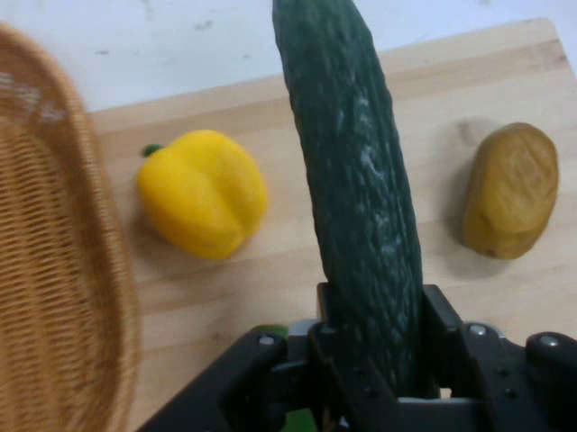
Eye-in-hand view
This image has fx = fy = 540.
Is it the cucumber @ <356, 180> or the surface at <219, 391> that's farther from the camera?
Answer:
cucumber @ <356, 180>
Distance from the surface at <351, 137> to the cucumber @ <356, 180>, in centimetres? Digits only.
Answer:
1.2
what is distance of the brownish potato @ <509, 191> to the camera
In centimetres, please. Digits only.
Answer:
33.0
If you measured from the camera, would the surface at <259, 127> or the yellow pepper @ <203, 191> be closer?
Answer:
yellow pepper @ <203, 191>
